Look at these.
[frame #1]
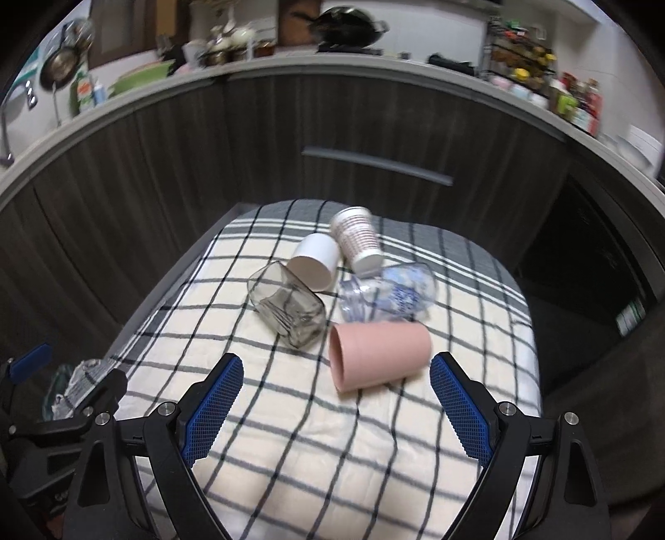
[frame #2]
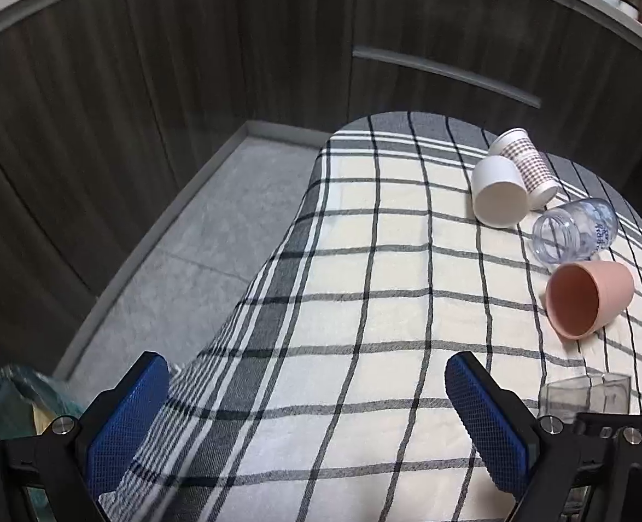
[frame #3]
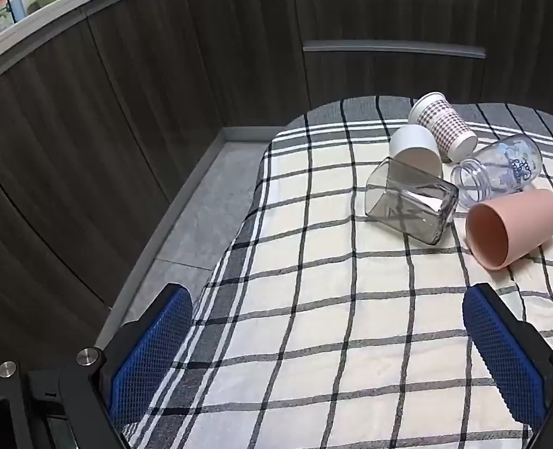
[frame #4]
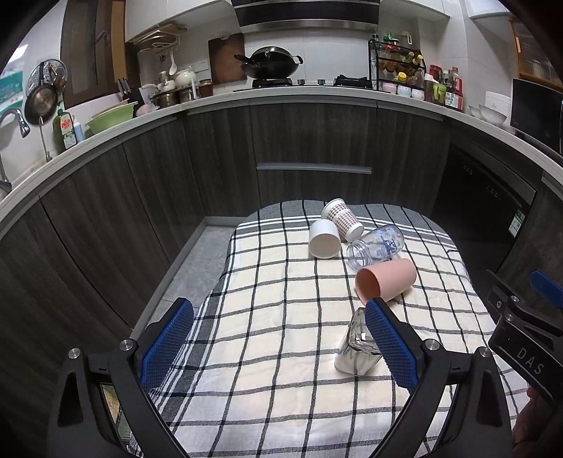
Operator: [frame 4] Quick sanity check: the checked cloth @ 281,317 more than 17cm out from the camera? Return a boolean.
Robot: true
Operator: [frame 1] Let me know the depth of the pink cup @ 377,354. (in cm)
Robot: The depth is 25.0cm.
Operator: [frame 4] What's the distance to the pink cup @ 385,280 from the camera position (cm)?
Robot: Around 31.9cm.
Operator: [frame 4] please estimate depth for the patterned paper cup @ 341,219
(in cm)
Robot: Its depth is about 48.2cm.
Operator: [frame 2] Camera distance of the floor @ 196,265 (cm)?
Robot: 90.4cm.
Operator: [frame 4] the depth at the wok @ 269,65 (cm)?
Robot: Depth: 88.6cm.
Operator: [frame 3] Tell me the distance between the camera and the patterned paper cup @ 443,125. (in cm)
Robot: The depth is 40.7cm.
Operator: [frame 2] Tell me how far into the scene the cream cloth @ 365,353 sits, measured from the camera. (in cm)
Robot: 26.4cm from the camera.
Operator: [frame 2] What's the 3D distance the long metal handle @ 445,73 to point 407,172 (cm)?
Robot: Around 66.7cm.
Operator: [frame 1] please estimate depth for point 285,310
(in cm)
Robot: Roughly 30.3cm from the viewpoint.
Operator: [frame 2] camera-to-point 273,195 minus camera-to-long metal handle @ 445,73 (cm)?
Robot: About 25.0cm further away.
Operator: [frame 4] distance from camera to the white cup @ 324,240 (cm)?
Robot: It's about 43.1cm away.
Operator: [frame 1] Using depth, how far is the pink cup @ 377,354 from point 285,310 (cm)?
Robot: My estimate is 12.4cm.
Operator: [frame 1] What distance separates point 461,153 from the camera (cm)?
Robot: Roughly 73.5cm from the viewpoint.
